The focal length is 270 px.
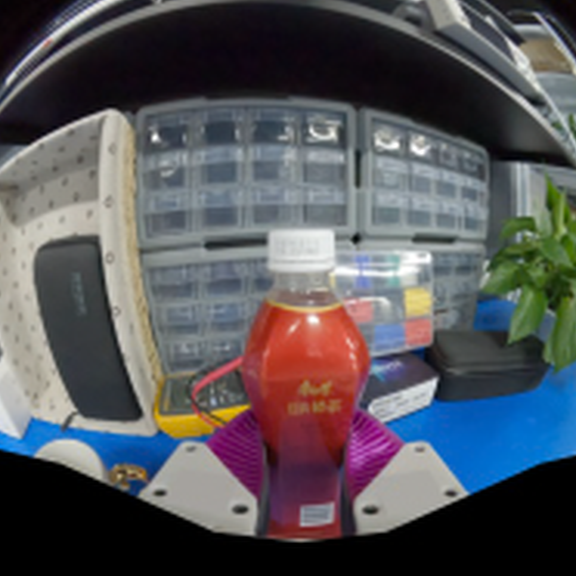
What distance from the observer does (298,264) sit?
91 millimetres

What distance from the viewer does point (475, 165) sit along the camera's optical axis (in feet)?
1.144

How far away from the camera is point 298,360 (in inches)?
3.34

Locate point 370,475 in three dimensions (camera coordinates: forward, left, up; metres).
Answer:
(0.072, -0.027, -0.063)

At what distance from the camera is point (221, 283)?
1.063ft

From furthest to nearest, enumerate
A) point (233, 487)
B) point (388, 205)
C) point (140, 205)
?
point (388, 205) > point (140, 205) > point (233, 487)

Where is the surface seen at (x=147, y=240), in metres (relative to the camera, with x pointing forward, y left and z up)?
(0.288, 0.168, 0.058)

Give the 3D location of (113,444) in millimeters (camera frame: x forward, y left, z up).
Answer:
(217, 203, -175)

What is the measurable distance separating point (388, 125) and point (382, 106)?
0.080 m

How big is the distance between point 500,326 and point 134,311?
2.260 feet

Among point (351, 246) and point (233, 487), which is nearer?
point (233, 487)

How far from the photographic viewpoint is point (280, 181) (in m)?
0.305

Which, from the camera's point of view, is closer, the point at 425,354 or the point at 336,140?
the point at 336,140

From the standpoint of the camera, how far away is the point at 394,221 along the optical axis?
34.2 cm

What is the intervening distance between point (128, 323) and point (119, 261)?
6.0 centimetres

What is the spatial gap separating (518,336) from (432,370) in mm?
135

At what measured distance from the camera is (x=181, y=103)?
0.813ft

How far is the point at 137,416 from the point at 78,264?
0.581 ft

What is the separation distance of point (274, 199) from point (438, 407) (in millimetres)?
332

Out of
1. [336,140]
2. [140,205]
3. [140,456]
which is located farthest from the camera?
[336,140]

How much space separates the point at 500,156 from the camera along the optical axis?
0.449 metres

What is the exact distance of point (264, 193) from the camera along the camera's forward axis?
30.6 cm

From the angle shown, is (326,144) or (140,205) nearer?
(140,205)
